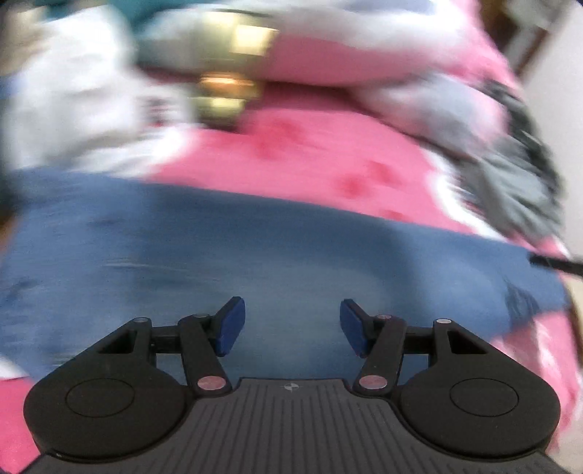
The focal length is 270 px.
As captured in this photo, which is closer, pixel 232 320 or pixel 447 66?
pixel 232 320

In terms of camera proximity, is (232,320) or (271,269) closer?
(232,320)

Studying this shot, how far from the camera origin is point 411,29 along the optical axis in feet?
0.897

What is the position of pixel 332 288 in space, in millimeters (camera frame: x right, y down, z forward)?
(36, 39, 225)

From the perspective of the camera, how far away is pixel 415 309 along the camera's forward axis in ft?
0.783

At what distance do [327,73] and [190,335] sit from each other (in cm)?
38.3

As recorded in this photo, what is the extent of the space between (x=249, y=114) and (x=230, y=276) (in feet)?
0.784

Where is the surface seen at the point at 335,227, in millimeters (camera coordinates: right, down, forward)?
(44, -14, 260)

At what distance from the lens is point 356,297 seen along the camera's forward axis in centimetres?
22.7

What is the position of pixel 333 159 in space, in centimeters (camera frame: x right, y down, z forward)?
(5.5, -10.4, 33.2)

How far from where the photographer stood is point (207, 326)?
98 millimetres

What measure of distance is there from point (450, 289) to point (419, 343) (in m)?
0.224

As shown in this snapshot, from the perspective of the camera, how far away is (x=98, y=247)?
0.173m

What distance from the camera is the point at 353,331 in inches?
4.32

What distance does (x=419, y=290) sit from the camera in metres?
0.252

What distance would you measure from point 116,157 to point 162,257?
112mm

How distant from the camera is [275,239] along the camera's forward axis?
232 mm

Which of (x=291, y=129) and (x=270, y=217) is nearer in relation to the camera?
(x=270, y=217)

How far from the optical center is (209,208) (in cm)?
22.1

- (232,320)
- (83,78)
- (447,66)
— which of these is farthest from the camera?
(447,66)

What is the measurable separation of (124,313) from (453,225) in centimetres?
40.9

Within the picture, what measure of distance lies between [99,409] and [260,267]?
0.175 meters

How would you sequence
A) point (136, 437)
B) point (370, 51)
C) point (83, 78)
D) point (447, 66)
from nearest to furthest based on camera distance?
point (136, 437) < point (83, 78) < point (370, 51) < point (447, 66)
